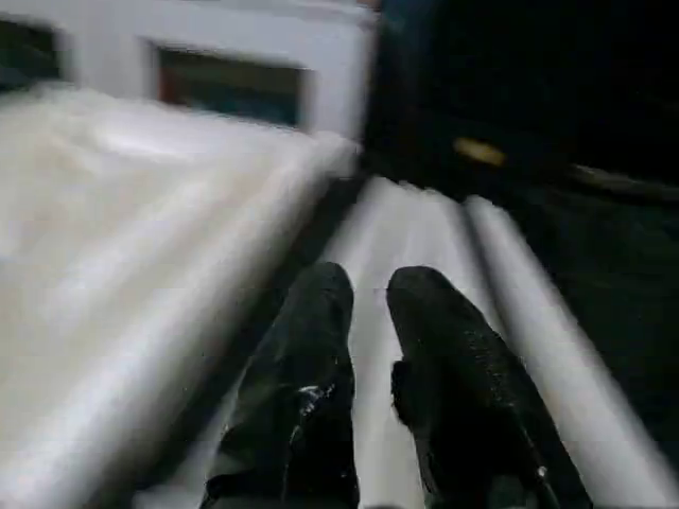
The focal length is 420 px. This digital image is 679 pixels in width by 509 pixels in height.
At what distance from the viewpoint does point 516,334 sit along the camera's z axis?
0.984ft

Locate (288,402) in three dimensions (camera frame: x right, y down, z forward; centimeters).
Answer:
(-0.9, 2.7, 7.5)

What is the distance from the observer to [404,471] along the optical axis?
181 mm

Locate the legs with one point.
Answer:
(414, 227)

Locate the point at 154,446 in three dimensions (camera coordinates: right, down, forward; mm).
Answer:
(-82, 87, 188)

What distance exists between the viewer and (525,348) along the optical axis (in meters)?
0.286

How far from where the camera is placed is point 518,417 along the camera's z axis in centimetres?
7.0

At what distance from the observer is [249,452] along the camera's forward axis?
7.0cm

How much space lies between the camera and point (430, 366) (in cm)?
8.5

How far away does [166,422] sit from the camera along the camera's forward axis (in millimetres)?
198

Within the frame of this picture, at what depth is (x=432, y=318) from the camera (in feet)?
0.297
